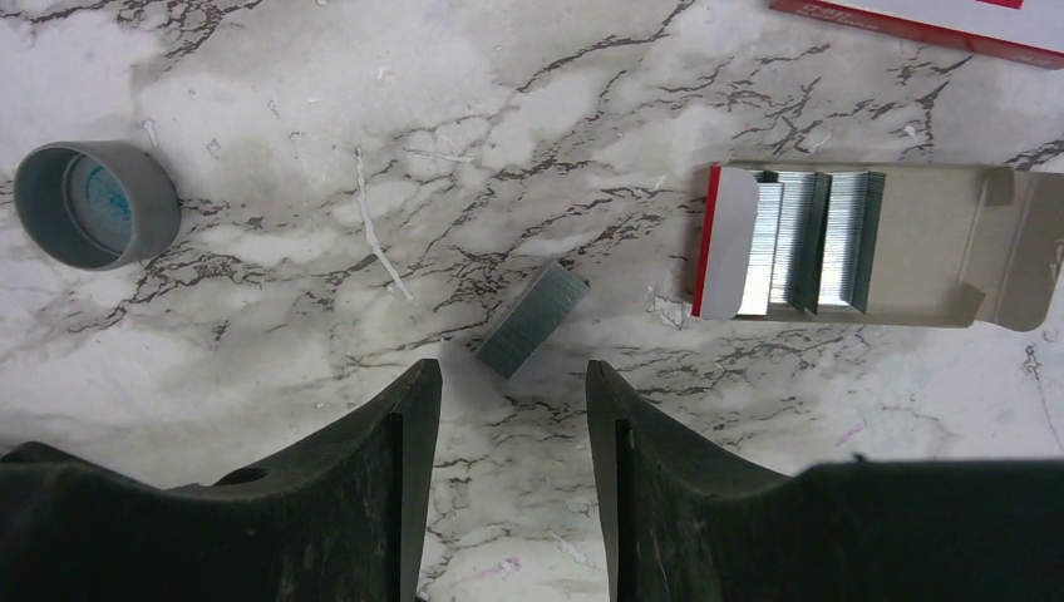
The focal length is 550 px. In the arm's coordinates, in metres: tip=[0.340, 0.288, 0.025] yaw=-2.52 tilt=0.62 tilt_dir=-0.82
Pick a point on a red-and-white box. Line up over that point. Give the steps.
Red-and-white box: pixel (1010, 30)
Where the gripper would land: (517, 369)
Gap right in the picture ~ 0.108 m
Gap up in the picture ~ 0.082 m
Picture right, in the arm's axes = (cos(yaw), sin(yaw)) = (cos(-2.52), sin(-2.52)) = (-0.813, -0.582)
Picture up, in the arm's axes = (-sin(yaw), cos(yaw)) = (0.582, -0.813)
Move = gap right * picture right + gap up * picture up = 0.108 * (-0.813, -0.582) + 0.082 * (0.582, -0.813) = (-0.040, -0.130) m
Goal = tip + move = (0.340, 0.288) + (-0.040, -0.130) = (0.300, 0.158) m
Length of the move = sqrt((-0.040)**2 + (-0.130)**2) = 0.136 m
Lined up before moving (within 0.02 m)? 0.136 >= 0.02, so no
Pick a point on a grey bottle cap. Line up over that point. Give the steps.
Grey bottle cap: pixel (98, 210)
Where the gripper would land: (517, 369)
Gap right in the picture ~ -0.116 m
Gap up in the picture ~ 0.045 m
Picture right, in the arm's axes = (cos(yaw), sin(yaw)) = (cos(-2.52), sin(-2.52)) = (-0.813, -0.582)
Picture up, in the arm's axes = (-sin(yaw), cos(yaw)) = (0.582, -0.813)
Move = gap right * picture right + gap up * picture up = -0.116 * (-0.813, -0.582) + 0.045 * (0.582, -0.813) = (0.120, 0.031) m
Goal = tip + move = (0.340, 0.288) + (0.120, 0.031) = (0.460, 0.319) m
Length of the move = sqrt(0.120**2 + 0.031**2) = 0.124 m
Lined up before moving (within 0.02 m)? 0.124 >= 0.02, so no
